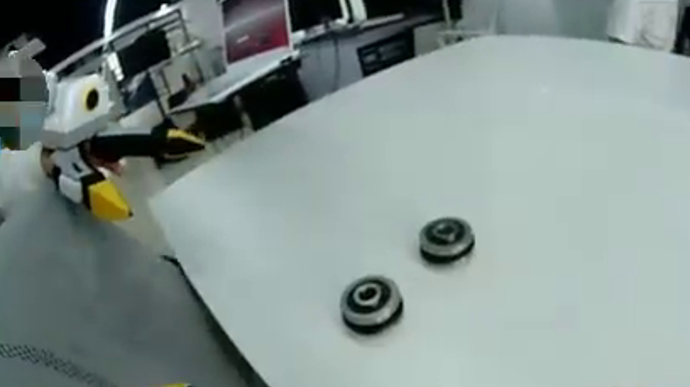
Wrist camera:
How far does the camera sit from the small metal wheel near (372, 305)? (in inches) Roughly 8.9 inches.
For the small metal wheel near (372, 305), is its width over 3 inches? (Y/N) N
